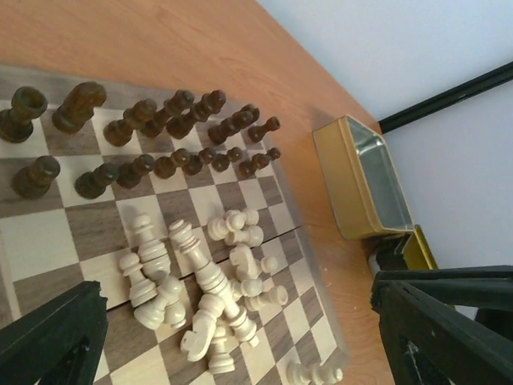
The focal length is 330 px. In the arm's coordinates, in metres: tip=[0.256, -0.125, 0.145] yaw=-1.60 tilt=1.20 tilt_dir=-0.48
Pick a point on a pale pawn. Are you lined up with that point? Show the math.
Pale pawn: pixel (142, 291)
Where the gripper would land, going straight down: (74, 336)
Offset right in the picture ≈ 0.024 m
Offset up in the picture ≈ 0.024 m
Picture right, in the arm's axes = (cos(yaw), sin(yaw)) = (cos(-1.60), sin(-1.60)) = (-0.029, -1.000)
Picture up, in the arm's axes = (-sin(yaw), cos(yaw)) = (1.000, -0.029)
Move = offset right × picture right + offset up × picture up = 0.024 × (-0.029, -1.000) + 0.024 × (1.000, -0.029) = (0.023, -0.025) m
New position = tip + move = (0.256, -0.125) + (0.023, -0.025) = (0.279, -0.150) m
Length of the move = √(0.023² + (-0.025)²) = 0.034 m
Lined up (within 0.02 m)? 0.034 ≥ 0.02, so no
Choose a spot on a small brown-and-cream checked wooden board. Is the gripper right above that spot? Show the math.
Small brown-and-cream checked wooden board: pixel (61, 240)
Where the gripper would land, going straight down: (74, 336)
Offset right in the picture ≈ -0.019 m
Offset up in the picture ≈ 0.043 m
Picture right, in the arm's axes = (cos(yaw), sin(yaw)) = (cos(-1.60), sin(-1.60)) = (-0.029, -1.000)
Picture up, in the arm's axes = (-sin(yaw), cos(yaw)) = (1.000, -0.029)
Move = offset right × picture right + offset up × picture up = -0.019 × (-0.029, -1.000) + 0.043 × (1.000, -0.029) = (0.044, 0.018) m
New position = tip + move = (0.256, -0.125) + (0.044, 0.018) = (0.300, -0.107) m
Length of the move = √(0.044² + 0.018²) = 0.048 m
Lined up (within 0.02 m)? 0.048 ≥ 0.02, so no
